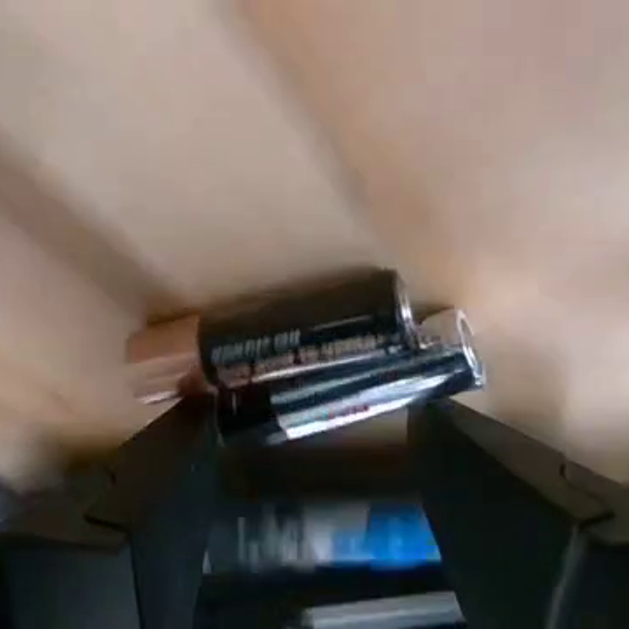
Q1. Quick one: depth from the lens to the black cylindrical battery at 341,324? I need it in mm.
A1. 90

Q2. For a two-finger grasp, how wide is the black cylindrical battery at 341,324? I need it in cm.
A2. 1.3

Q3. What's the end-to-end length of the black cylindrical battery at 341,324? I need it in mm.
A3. 35

